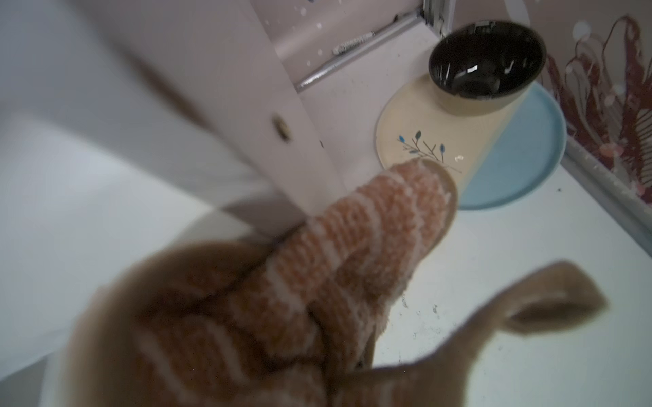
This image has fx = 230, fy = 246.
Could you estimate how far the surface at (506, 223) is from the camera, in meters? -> Around 0.253 m.
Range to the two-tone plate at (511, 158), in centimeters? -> I'd say 26.8 cm.
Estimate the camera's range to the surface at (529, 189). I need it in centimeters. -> The depth is 25.0 cm.
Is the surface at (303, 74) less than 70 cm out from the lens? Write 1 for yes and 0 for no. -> 1
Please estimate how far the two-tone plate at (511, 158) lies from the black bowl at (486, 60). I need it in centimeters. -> Estimated: 12.3 cm.
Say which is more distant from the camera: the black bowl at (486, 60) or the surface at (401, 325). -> The black bowl at (486, 60) is the more distant one.
